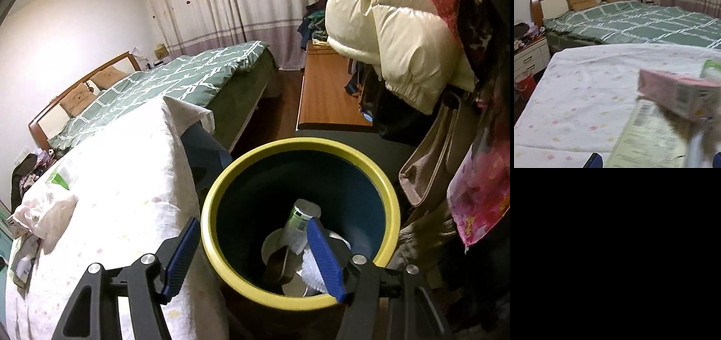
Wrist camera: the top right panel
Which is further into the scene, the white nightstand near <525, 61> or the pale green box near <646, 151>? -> the white nightstand
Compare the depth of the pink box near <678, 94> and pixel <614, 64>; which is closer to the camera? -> the pink box near <678, 94>
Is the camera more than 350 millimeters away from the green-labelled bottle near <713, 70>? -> no
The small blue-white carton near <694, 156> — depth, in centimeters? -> about 12.3 centimeters
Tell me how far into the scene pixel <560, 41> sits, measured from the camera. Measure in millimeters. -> about 1535 millimeters
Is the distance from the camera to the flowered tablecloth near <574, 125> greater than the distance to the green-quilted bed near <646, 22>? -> no
